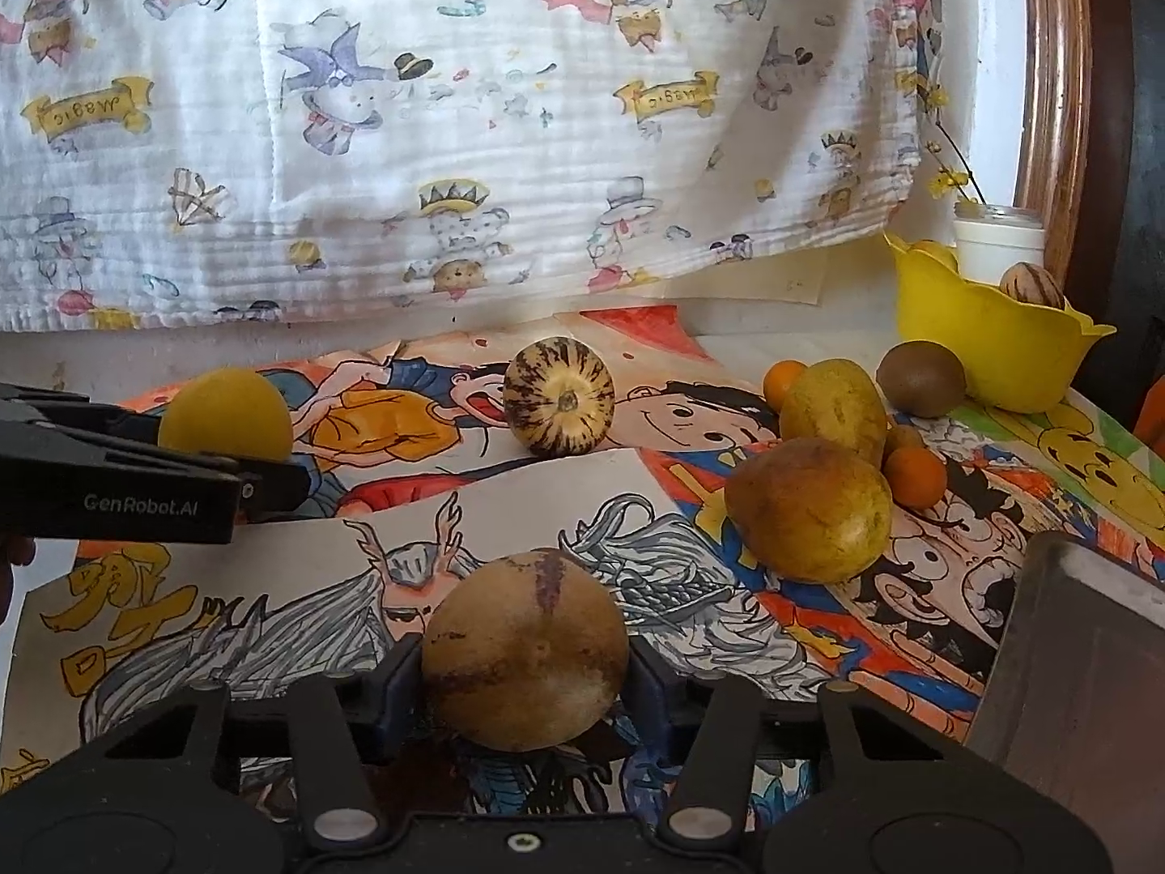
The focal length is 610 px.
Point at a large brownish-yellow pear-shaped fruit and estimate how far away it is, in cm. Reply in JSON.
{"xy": [809, 510], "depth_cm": 18.3}
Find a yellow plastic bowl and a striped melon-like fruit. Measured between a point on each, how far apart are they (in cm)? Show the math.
Yellow plastic bowl: at (994, 351), depth ≈ 32.6 cm
Striped melon-like fruit: at (557, 407), depth ≈ 24.8 cm
Gap in the image plane ≈ 33.0 cm
Depth gap = 32.6 − 24.8 = 7.8 cm
Total distance = √(gap in the image plane² + depth gap²) = √(33.0² + 7.8²) = 33.9 cm
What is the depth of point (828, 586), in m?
0.21
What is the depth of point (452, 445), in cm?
27.6
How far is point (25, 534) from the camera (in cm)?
10.8
